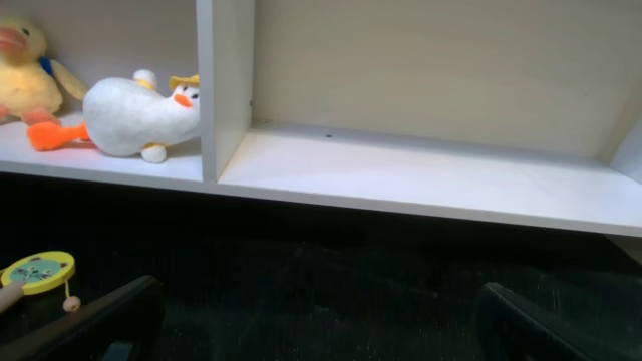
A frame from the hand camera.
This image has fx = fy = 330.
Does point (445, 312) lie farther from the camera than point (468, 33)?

No

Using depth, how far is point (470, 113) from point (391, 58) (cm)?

14.7 centimetres

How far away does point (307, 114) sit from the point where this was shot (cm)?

47.4 centimetres

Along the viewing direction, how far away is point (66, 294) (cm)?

27.9 centimetres

